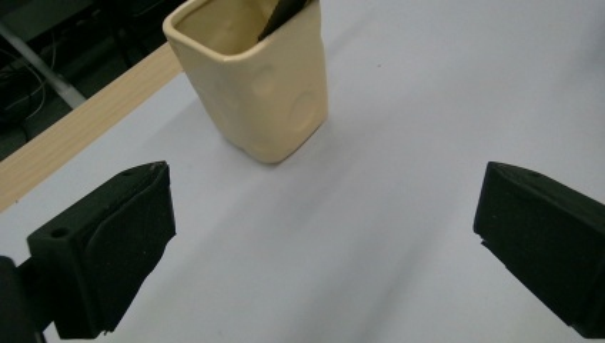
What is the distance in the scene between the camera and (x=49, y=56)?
1.48 m

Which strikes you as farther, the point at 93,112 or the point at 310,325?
the point at 93,112

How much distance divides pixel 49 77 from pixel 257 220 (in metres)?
1.54

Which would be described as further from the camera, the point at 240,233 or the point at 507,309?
the point at 240,233

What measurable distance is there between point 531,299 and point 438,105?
16.2 centimetres

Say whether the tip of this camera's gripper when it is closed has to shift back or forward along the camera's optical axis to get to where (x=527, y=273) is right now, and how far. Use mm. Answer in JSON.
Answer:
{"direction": "back", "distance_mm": 35}

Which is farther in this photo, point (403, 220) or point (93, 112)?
point (93, 112)

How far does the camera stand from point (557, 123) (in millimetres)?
247

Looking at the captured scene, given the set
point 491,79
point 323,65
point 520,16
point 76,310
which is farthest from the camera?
point 520,16

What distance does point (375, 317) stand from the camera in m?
0.19

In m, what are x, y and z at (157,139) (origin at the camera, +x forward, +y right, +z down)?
(0.294, -0.138, -0.031)

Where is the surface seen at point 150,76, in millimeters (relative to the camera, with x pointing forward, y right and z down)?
(384, -190, -119)

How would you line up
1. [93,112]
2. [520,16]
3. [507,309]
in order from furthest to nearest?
[93,112] > [520,16] > [507,309]

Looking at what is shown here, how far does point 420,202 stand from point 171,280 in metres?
0.19

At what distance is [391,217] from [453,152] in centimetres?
7.7

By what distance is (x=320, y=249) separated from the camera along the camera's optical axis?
0.713ft

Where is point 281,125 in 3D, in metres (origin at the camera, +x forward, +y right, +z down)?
(0.222, -0.015, -0.033)

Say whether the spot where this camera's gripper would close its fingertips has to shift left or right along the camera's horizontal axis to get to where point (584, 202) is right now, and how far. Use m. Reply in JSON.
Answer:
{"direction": "right", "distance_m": 0.054}

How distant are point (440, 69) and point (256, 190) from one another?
0.21 metres

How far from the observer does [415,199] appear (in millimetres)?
228

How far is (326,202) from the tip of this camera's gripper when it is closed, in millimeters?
127

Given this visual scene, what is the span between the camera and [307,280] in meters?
0.21

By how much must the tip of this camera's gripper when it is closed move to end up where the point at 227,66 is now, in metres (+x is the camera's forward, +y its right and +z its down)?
(0.059, -0.051, -0.060)

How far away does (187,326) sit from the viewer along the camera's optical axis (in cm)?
20.1

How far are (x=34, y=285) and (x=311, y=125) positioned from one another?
0.22m

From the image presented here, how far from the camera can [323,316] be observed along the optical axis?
0.19 metres

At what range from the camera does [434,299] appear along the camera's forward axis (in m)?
0.19
